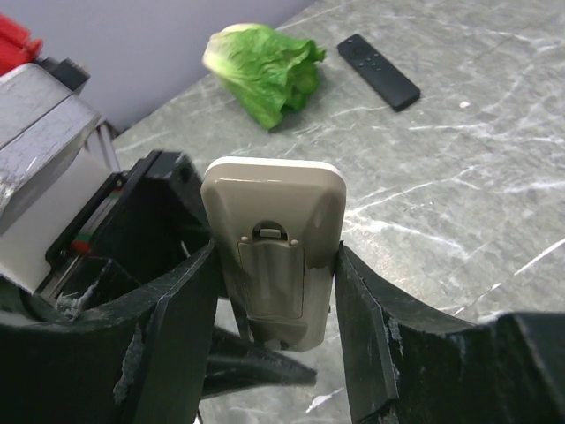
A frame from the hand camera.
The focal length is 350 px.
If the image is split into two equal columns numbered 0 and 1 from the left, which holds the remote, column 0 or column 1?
Column 1.
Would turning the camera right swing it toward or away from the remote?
Toward.
